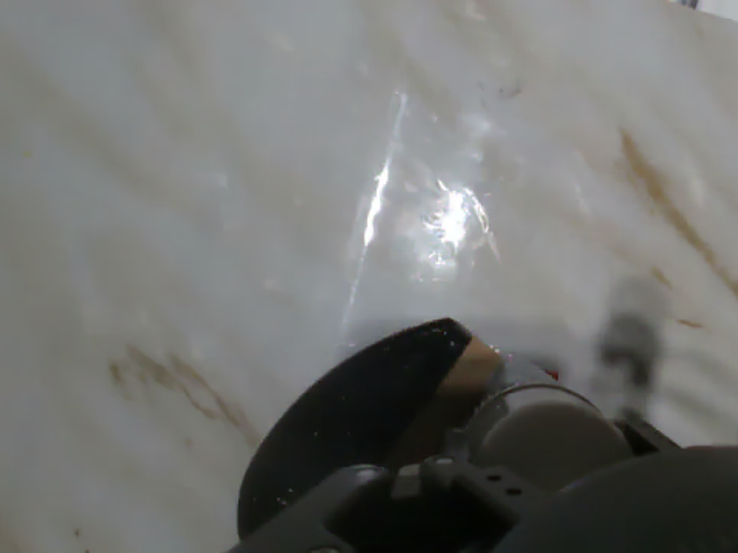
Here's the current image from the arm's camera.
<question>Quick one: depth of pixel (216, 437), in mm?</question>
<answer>Approximately 314 mm.</answer>
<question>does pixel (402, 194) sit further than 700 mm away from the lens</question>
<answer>No.</answer>
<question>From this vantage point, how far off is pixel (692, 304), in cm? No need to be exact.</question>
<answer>That's 30 cm.</answer>
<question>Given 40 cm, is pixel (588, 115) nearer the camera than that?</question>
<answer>Yes.</answer>
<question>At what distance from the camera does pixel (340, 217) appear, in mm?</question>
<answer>309 mm or so.</answer>
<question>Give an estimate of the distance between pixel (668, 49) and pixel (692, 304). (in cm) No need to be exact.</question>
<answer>Straight line: 11 cm.</answer>
